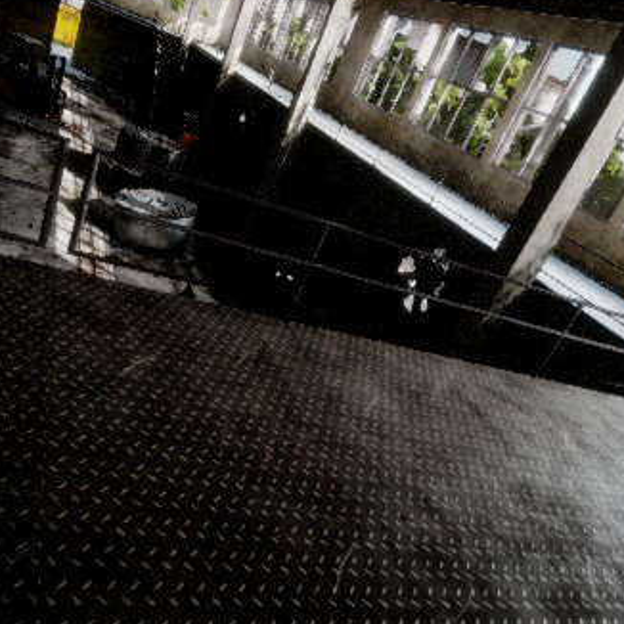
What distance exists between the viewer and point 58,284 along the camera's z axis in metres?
3.01

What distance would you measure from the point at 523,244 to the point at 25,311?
23.6 feet

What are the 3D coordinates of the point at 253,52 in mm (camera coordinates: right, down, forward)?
(-3093, -12856, 31601)

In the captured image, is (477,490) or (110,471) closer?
(110,471)

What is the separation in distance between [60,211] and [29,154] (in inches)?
177

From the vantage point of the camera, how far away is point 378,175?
13.6 metres

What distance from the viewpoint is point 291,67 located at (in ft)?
86.6

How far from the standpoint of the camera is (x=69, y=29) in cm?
4562

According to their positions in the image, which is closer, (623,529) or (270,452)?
(270,452)

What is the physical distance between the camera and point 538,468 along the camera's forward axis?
3369 millimetres

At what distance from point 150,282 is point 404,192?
584cm

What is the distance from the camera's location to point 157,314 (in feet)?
10.3

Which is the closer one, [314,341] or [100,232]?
[314,341]

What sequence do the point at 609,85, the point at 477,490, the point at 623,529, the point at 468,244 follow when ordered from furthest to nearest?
the point at 468,244
the point at 609,85
the point at 623,529
the point at 477,490

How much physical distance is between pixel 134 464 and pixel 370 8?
71.8 ft

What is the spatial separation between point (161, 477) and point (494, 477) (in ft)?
5.78

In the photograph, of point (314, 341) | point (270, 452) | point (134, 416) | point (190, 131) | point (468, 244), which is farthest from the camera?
point (190, 131)

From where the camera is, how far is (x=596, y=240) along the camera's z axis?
11.3 meters

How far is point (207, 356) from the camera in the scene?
2966 millimetres

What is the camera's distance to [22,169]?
16937 millimetres

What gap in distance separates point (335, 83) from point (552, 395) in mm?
19671

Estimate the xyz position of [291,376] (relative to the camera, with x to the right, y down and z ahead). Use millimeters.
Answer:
(-118, 343, 3150)

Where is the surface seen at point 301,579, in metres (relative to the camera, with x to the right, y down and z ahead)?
(-0.04, 0.86, 1.90)
